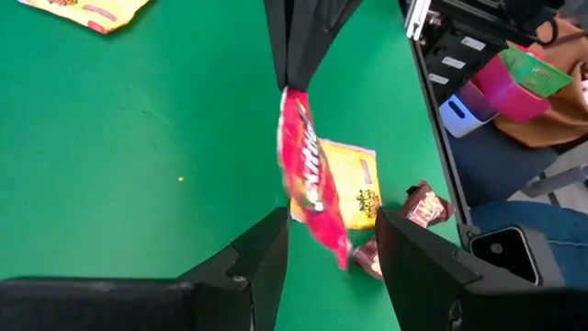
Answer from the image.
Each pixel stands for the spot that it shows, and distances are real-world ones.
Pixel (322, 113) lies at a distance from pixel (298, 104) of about 13.5 cm.
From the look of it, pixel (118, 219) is 17.7 cm from the camera.
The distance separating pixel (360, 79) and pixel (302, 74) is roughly 19.2 cm.
